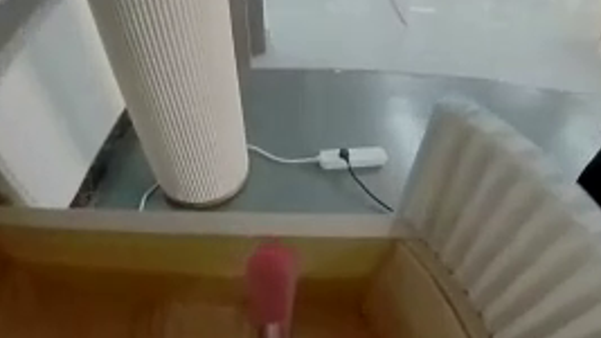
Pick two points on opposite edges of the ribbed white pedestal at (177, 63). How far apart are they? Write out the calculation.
Real span ≈ 26.7 cm
Endpoints: (114, 72), (233, 56)
Span in the image = sqrt((233 - 114)^2 + (72 - 56)^2) = 120 px
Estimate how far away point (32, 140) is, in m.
0.684
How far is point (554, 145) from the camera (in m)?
1.056
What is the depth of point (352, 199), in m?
0.976
